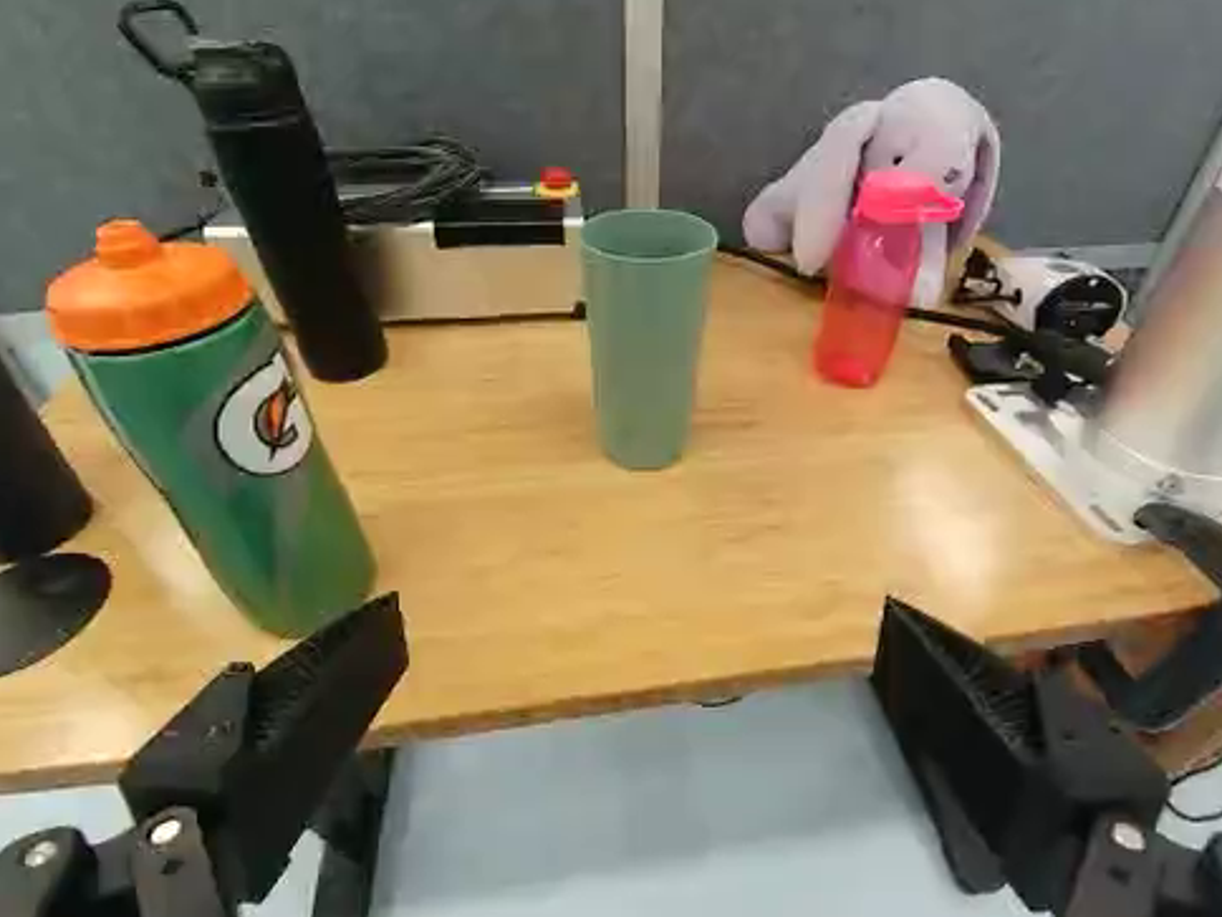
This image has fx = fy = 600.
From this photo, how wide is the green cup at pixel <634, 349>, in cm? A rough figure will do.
7 cm

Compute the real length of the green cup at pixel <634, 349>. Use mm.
182 mm

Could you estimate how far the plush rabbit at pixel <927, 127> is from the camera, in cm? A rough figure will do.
55 cm

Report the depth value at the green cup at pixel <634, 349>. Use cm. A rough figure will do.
39 cm

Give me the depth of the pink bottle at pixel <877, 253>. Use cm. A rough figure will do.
48 cm

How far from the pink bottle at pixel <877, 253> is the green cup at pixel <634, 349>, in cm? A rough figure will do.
23 cm

